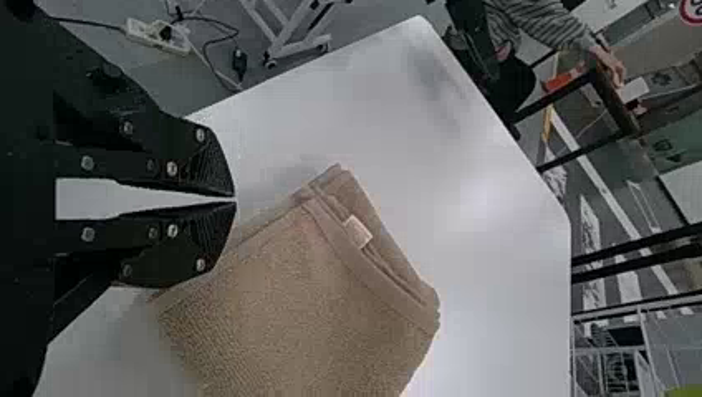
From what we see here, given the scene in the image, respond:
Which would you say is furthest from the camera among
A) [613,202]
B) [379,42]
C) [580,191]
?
[613,202]

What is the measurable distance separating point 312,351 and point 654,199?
976.6 centimetres

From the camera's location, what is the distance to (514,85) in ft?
6.402

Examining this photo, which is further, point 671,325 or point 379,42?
point 671,325

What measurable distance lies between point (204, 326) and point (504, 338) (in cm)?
38.9

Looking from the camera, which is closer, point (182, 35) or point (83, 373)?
point (83, 373)

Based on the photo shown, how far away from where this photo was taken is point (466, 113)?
69.9 cm

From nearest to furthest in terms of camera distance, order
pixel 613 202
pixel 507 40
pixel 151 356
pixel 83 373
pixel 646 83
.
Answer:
pixel 83 373
pixel 151 356
pixel 646 83
pixel 507 40
pixel 613 202

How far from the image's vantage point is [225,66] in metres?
1.419

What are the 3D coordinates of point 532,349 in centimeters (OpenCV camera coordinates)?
(24.7, 21.6, 50.2)

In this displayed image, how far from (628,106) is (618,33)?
6146mm

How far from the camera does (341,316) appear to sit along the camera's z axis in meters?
0.302

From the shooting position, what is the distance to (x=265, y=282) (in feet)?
0.895

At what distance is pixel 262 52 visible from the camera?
1587mm

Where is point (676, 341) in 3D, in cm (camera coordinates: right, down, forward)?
(147.8, 67.0, 165.1)

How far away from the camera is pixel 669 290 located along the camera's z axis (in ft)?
16.845

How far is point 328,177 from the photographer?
34.4 cm

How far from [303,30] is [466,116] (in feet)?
4.708

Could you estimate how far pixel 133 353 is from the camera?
207 millimetres

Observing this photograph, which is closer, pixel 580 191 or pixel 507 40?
pixel 507 40

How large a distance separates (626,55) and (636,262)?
5.760 m

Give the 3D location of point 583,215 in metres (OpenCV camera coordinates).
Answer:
(2.444, 0.204, 3.841)

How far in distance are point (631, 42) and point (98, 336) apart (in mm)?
7899
